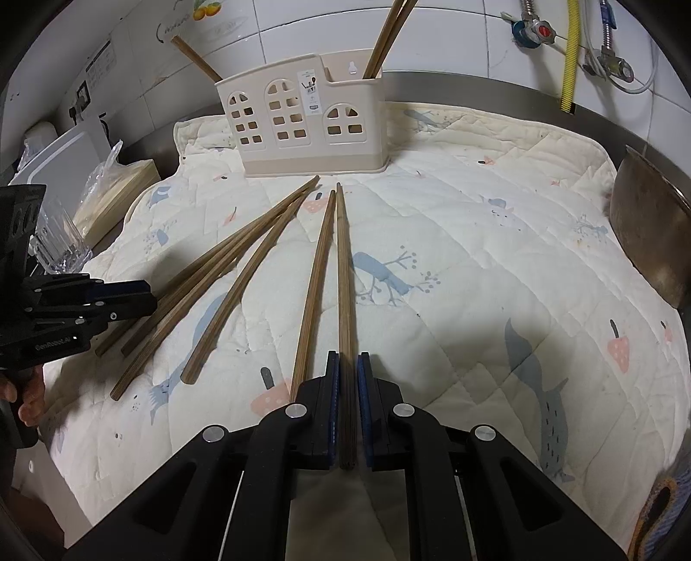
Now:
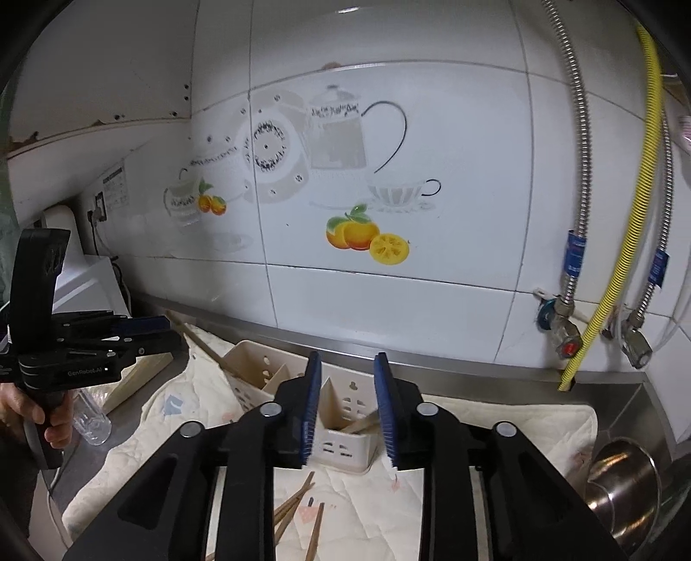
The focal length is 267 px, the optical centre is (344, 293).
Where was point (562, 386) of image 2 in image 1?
[563, 106]
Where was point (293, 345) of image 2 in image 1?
hidden
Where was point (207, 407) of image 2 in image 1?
[197, 181]
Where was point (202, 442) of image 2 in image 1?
on the gripper
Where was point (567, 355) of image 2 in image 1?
[545, 37]
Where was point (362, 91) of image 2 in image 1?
out of view
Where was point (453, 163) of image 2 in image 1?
out of view
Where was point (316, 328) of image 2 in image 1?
hidden
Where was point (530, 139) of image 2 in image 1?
out of view
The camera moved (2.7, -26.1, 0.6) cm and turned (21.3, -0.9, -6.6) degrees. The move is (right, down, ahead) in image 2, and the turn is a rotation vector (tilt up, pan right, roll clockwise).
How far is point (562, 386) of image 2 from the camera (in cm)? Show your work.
Same point in image 1: (563, 106)
Lens distortion: too large to triangulate
Depth: about 25.8 cm
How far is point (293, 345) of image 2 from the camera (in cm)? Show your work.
Same point in image 1: hidden, so can't triangulate
Depth: about 38.3 cm
